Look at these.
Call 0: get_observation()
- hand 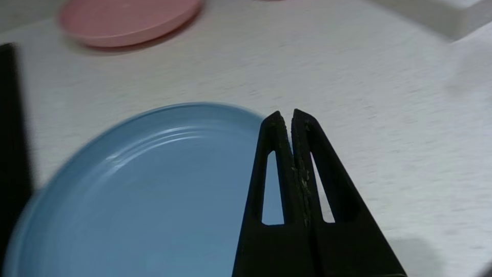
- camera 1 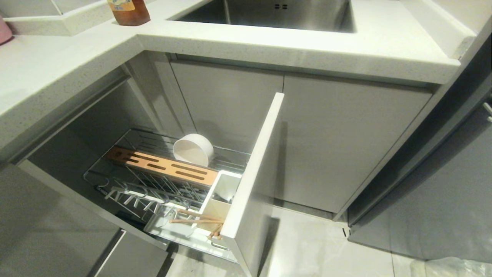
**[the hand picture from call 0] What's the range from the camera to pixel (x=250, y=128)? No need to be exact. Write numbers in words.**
Eleven inches.

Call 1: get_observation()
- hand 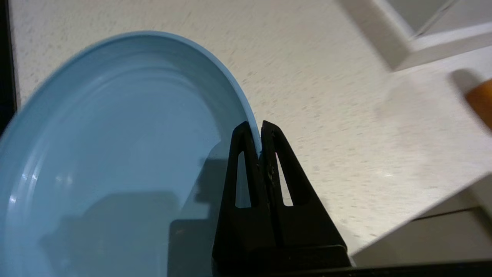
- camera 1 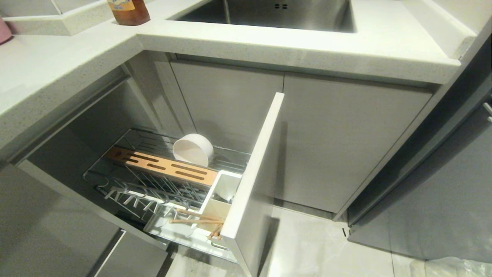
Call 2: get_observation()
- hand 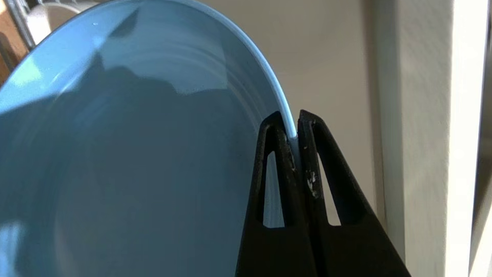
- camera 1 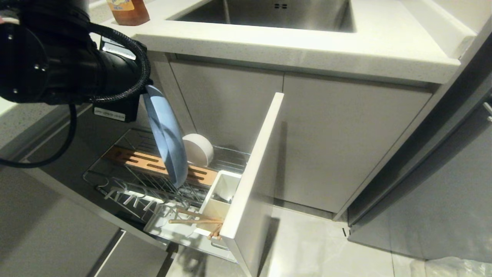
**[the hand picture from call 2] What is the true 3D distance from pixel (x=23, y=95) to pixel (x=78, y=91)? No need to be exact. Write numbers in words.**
One inch.

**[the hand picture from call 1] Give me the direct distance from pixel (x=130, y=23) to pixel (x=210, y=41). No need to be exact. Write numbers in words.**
Four inches.

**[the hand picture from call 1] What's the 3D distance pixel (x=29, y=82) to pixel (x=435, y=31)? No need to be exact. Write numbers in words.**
Eighteen inches.

